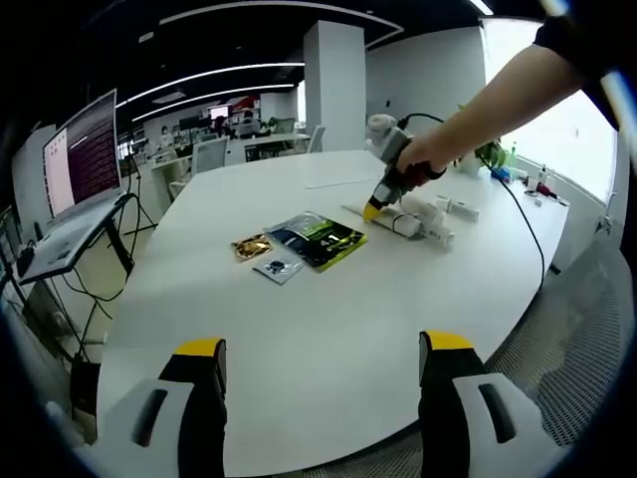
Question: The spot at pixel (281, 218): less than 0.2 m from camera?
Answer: No.

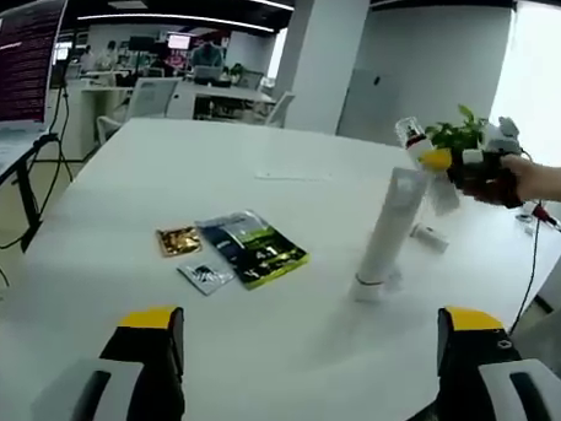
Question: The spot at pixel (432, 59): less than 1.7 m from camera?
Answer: No.

